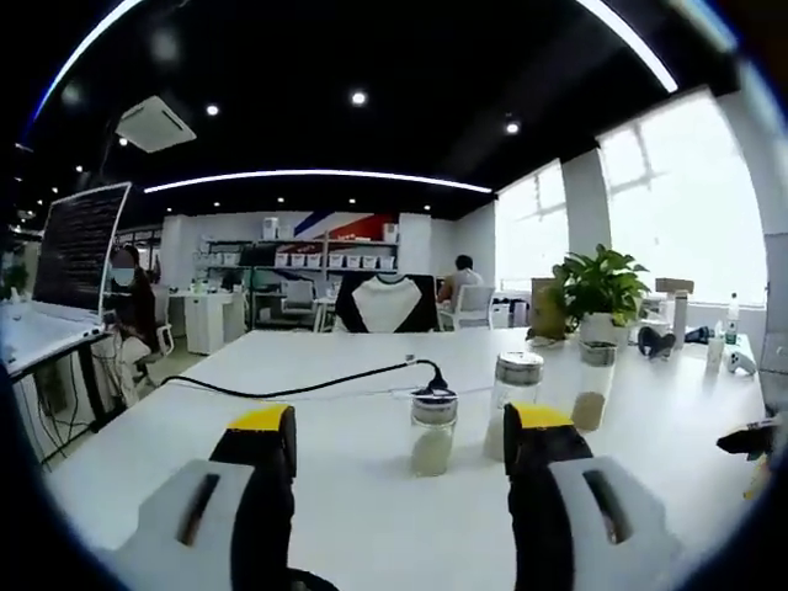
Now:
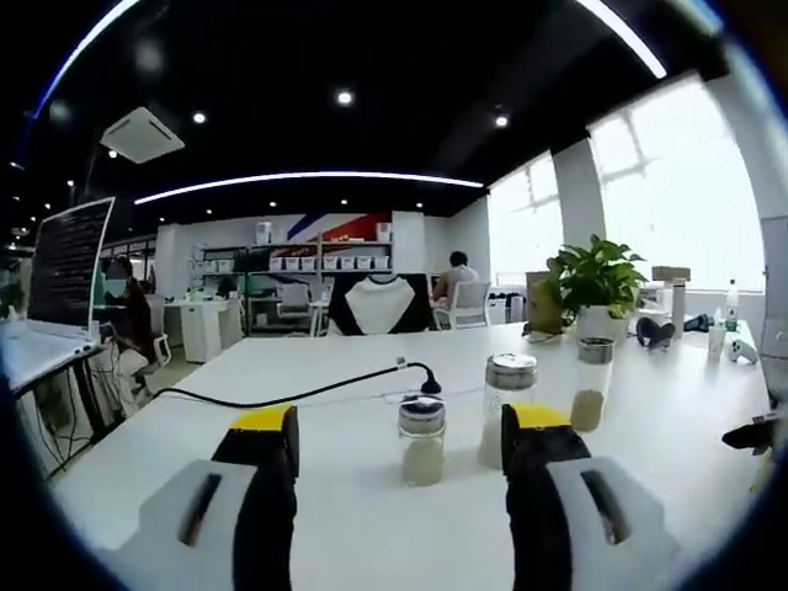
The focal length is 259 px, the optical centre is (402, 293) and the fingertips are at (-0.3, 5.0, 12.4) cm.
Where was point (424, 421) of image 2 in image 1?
[437, 411]
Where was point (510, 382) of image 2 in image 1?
[518, 377]
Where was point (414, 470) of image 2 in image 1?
[422, 462]
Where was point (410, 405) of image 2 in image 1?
[422, 397]
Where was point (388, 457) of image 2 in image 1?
[394, 450]
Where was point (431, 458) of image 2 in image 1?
[439, 450]
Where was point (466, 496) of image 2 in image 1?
[470, 488]
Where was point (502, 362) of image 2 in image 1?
[511, 359]
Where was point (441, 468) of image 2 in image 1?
[447, 461]
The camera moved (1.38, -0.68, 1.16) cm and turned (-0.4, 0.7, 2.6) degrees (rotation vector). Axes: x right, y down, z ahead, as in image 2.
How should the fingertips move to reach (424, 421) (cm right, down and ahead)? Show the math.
In image 1: (437, 411)
Lens distortion: too large to triangulate
Depth by eye: about 20.6 cm
Right of the camera: about 1.9 cm
Down from the camera: about 11.1 cm
From the fingertips = (right, down, depth) - fingertips = (1.9, 11.1, 20.6) - (-0.3, 5.0, 12.4) = (2.2, 6.1, 8.2) cm
Would the fingertips close on that exact spot? no
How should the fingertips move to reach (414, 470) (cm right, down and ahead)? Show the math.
In image 1: (422, 462)
Lens distortion: too large to triangulate
Depth by eye: about 20.8 cm
Right of the camera: about 1.1 cm
Down from the camera: about 17.1 cm
From the fingertips = (right, down, depth) - fingertips = (1.1, 17.1, 20.8) - (-0.3, 5.0, 12.4) = (1.4, 12.1, 8.4) cm
Would the fingertips close on that exact spot? no
